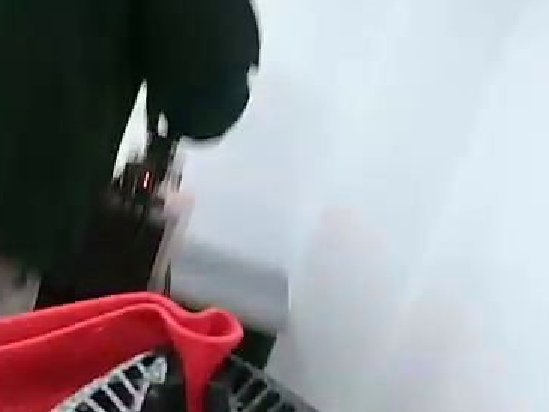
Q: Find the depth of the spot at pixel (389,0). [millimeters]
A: Looks like 1425 mm.
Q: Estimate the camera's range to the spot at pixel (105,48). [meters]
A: About 0.711 m.
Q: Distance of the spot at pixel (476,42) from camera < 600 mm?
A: No.
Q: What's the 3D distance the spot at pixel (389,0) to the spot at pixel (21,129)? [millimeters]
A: 951 mm
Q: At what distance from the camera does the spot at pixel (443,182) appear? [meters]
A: Estimated at 1.142 m.
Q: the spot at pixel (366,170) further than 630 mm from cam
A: Yes.
